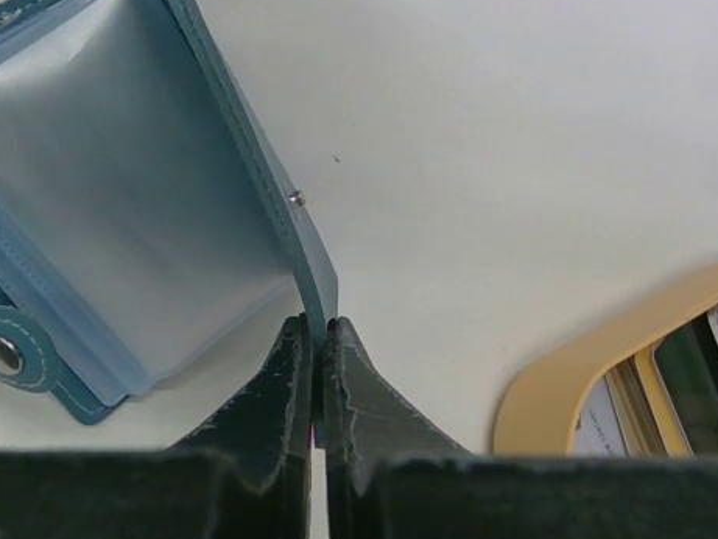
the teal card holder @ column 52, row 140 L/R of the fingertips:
Left
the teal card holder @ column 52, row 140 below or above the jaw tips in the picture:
Above
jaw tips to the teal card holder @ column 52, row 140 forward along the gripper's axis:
2.9 centimeters
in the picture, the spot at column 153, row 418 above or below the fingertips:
Below
